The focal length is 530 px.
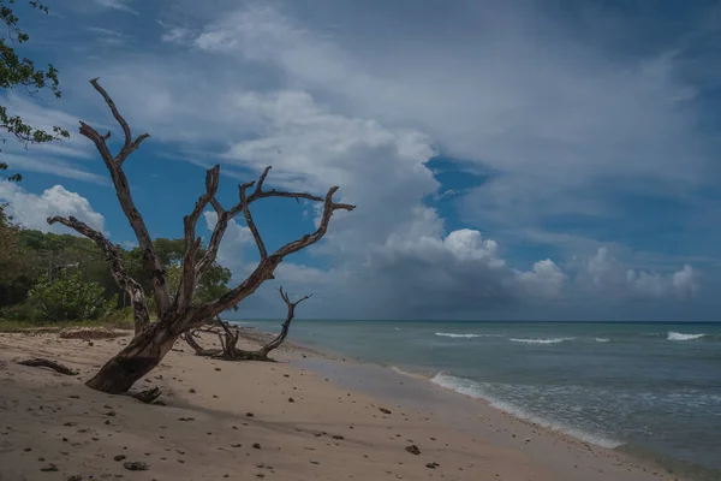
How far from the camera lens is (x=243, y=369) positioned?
1430 cm

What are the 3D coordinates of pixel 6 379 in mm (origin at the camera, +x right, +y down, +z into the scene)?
(-4614, 1809, 6902)

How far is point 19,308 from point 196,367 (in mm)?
15832

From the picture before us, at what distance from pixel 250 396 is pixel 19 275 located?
2549 cm

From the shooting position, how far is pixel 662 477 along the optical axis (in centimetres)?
869

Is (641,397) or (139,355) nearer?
(139,355)

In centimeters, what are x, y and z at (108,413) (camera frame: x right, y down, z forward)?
(-306, 210, 644)

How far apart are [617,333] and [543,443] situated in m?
76.3

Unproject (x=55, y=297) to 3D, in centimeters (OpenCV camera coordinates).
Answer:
(-1331, 249, 2314)

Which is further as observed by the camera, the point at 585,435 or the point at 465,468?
the point at 585,435

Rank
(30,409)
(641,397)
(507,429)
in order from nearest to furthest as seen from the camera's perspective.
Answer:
(30,409)
(507,429)
(641,397)

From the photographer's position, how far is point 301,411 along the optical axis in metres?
9.27

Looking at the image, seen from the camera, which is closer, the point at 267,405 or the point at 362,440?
the point at 362,440

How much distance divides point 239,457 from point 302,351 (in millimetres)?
21413

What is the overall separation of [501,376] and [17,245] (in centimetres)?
2175

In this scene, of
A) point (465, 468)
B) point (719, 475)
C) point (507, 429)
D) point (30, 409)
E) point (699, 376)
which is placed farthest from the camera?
point (699, 376)

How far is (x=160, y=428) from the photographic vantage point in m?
6.30

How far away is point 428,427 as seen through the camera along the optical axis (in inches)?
387

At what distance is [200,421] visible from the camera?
7125mm

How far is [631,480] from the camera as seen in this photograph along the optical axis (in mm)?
8273

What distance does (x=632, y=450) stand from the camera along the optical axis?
1031 centimetres

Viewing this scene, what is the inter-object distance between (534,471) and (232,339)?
11.3 m

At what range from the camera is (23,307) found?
2395 centimetres
